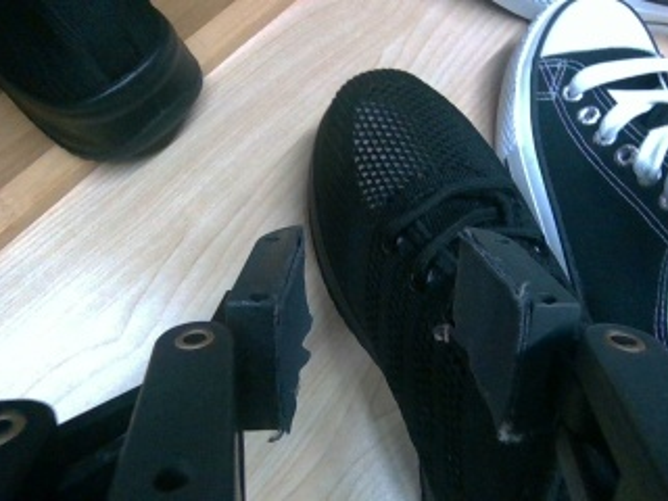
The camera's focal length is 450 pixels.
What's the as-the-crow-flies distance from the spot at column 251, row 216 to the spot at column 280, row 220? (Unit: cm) 1.6 centimetres.
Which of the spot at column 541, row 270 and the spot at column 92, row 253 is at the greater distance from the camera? The spot at column 92, row 253.
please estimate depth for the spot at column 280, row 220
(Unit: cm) 24.4 centimetres.
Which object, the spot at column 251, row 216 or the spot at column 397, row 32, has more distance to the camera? The spot at column 397, row 32.
